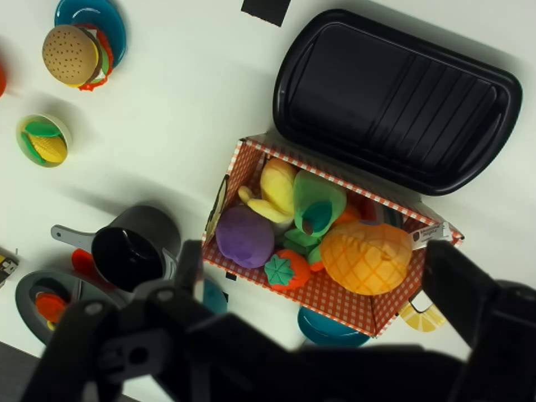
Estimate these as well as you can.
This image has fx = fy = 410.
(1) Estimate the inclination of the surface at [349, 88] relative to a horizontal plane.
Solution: Around 3°.
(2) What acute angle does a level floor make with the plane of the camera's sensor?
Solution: Around 30°.
